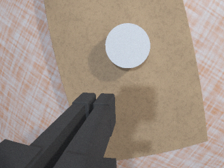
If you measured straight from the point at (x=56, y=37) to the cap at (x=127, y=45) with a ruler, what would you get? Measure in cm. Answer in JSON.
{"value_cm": 8.4}
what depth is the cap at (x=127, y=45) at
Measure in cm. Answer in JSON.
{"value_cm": 16.0}
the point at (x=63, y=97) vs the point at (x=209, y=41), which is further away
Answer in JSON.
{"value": "point at (x=63, y=97)"}
